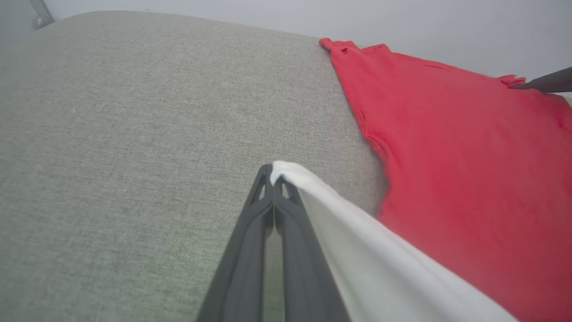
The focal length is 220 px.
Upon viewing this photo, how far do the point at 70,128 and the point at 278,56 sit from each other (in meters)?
0.213

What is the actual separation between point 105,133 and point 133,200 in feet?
0.215

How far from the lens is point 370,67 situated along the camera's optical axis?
0.259 meters

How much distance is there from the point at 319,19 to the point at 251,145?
17.54 inches

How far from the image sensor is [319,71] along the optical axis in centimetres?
25.2

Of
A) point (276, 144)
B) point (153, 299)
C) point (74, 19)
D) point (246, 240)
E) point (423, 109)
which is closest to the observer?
point (246, 240)

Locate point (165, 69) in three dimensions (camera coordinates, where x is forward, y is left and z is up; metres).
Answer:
(0.217, 0.120, 0.085)

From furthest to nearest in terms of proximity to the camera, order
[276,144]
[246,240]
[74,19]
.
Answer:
[74,19] → [276,144] → [246,240]

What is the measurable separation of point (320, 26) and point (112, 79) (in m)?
0.442

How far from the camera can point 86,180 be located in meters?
0.136

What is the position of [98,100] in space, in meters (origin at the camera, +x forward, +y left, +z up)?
(0.179, 0.158, 0.045)

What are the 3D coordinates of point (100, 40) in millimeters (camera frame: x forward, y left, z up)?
(246, 217, 133)

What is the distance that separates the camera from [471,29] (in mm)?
465

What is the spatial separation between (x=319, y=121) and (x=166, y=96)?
137 mm

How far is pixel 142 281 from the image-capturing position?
109 millimetres

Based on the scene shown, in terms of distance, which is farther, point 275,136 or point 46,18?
point 46,18

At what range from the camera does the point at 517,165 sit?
19.2 centimetres

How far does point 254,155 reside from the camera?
0.531 ft

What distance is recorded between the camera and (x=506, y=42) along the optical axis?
1.559 feet

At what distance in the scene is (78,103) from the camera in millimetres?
176

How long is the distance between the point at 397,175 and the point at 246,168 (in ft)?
0.364

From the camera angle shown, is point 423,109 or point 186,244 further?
point 423,109

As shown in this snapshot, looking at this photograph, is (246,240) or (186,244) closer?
(246,240)
